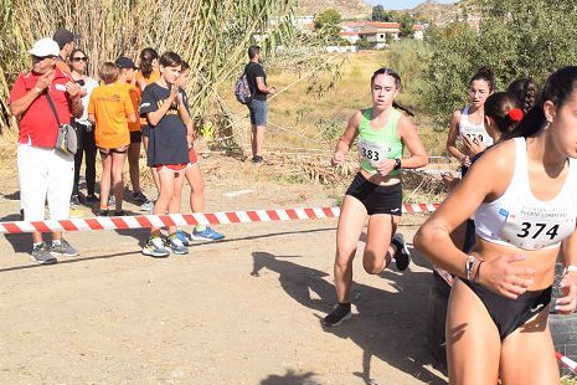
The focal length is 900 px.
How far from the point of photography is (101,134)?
10717mm

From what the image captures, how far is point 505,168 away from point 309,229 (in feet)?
23.4

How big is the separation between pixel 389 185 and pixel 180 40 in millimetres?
10838

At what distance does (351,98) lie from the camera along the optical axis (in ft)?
111

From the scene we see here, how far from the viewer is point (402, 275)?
28.7 feet

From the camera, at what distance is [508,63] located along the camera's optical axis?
16.3 m

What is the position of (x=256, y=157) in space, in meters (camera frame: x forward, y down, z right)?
(15.49, -0.61, -0.53)

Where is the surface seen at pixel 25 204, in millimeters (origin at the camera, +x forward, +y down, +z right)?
(9183, 110, -2536)

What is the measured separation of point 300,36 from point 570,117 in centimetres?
1491

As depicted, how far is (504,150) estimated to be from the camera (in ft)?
12.1

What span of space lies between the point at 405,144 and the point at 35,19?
10858 millimetres

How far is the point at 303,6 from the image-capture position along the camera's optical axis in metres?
18.3

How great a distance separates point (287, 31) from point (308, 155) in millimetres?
3342

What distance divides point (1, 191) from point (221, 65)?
567cm

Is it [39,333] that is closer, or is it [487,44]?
[39,333]

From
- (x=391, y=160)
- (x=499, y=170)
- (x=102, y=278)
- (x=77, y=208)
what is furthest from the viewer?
(x=77, y=208)

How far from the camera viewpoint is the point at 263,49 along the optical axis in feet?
59.1

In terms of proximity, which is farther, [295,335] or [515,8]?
[515,8]

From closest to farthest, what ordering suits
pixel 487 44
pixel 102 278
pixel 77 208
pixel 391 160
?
pixel 391 160
pixel 102 278
pixel 77 208
pixel 487 44

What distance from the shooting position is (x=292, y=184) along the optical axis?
541 inches

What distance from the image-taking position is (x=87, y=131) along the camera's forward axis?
12422 millimetres

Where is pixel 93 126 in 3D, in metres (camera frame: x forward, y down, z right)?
(11.90, -0.85, -2.46)

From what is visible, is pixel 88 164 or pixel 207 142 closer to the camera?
pixel 88 164
